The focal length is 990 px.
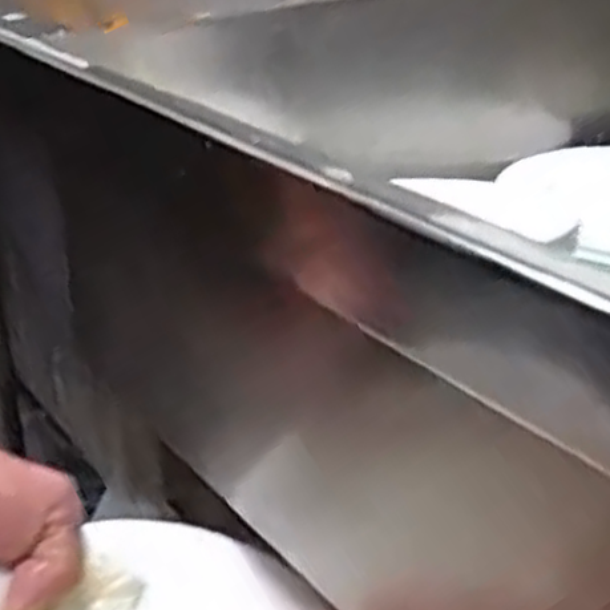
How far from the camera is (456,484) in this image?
1.385ft

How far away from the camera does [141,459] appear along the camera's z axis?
741 mm

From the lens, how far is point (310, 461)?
0.475 metres

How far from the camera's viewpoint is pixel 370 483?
1.487ft

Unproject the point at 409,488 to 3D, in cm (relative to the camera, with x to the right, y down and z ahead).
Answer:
(4.6, 7.9, 44.0)

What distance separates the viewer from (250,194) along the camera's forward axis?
0.526 m

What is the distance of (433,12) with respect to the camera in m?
0.680

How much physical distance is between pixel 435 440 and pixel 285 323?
0.105 meters

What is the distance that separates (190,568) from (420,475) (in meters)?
0.140

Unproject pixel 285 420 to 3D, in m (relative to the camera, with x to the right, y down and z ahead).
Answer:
(-0.009, 0.055, 0.487)

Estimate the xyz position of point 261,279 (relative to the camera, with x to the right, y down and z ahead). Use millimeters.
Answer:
(-23, -14, 514)

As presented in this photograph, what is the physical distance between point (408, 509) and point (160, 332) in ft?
0.624

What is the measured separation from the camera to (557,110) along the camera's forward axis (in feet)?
2.897

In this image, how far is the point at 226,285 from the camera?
52.7cm

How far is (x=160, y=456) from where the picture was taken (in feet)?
2.431
